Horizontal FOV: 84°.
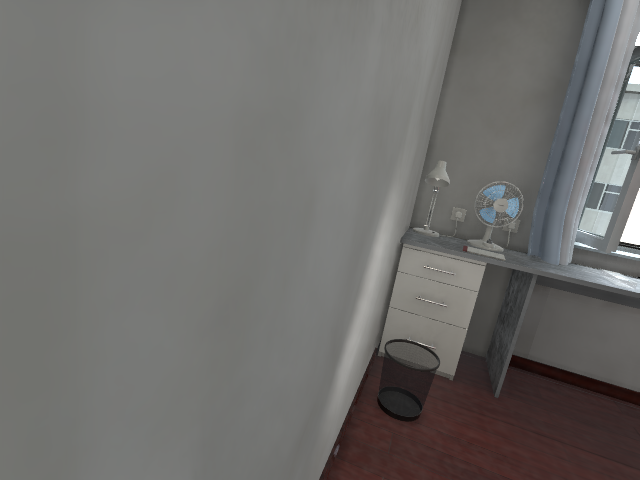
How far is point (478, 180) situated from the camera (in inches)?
87.93

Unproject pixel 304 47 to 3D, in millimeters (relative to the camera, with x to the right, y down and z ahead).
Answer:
(-16, -193, 355)

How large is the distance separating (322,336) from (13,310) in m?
0.614

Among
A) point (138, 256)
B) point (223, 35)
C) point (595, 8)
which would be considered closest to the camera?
point (138, 256)

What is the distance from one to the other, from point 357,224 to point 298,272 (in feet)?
1.085

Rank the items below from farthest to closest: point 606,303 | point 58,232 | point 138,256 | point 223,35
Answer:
point 606,303 → point 223,35 → point 138,256 → point 58,232

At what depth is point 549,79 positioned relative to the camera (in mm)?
2031

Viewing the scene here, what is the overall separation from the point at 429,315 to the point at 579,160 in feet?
3.725

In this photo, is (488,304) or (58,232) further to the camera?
(488,304)

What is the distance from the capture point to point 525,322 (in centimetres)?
227.0

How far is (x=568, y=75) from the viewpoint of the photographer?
199.9cm

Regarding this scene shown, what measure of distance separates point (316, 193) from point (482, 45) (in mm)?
2187

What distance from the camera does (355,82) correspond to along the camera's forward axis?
1.769ft

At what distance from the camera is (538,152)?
2104mm

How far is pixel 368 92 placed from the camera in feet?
2.043

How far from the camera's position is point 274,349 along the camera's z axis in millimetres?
478

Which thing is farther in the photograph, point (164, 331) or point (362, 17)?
point (362, 17)

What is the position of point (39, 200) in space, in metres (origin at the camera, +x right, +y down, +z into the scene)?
(-0.122, -0.017, 0.155)

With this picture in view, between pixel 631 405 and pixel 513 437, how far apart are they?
1057 mm

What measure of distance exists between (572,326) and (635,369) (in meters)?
0.406

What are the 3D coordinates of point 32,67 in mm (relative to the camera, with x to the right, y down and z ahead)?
(-114, -68, 141)

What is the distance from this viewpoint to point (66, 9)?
14.7cm

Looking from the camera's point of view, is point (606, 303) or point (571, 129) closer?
point (571, 129)
